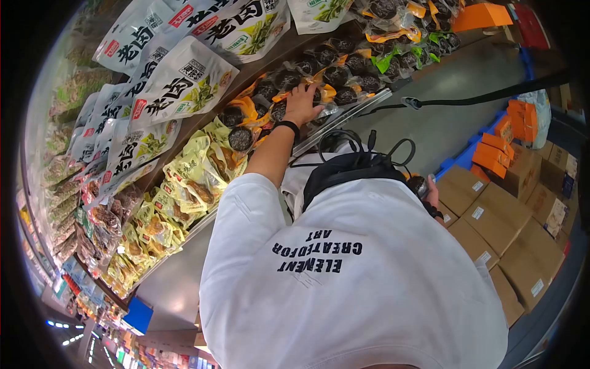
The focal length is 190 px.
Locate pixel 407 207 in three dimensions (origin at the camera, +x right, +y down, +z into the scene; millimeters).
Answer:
(151, 29, 248)

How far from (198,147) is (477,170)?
6.265 feet

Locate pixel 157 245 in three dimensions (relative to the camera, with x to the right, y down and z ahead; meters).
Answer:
(-0.683, 0.264, 0.646)

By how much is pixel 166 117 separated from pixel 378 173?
0.460 metres

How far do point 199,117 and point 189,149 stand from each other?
0.132 m

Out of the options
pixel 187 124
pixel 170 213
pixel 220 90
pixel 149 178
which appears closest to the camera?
pixel 220 90

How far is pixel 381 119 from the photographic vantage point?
54.80 inches

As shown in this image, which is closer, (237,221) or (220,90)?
(237,221)

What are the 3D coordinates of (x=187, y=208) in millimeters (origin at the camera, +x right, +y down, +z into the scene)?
(-441, 76, 605)

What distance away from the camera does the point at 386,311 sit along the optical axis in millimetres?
135

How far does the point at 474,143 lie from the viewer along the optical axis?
123.9 centimetres

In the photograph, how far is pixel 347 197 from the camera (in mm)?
312

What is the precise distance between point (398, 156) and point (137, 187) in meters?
1.718

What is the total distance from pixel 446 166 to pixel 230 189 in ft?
5.532

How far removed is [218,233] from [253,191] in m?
0.086

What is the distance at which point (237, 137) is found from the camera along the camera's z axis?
551mm

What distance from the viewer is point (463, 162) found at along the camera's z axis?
3.988 feet

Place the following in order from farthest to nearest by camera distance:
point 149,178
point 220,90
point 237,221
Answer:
1. point 149,178
2. point 220,90
3. point 237,221

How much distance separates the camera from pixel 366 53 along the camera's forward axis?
1.592 ft

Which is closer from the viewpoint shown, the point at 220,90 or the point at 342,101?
the point at 220,90

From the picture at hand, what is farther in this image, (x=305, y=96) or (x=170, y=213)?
(x=170, y=213)

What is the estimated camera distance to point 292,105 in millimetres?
504

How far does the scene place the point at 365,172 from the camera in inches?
12.90
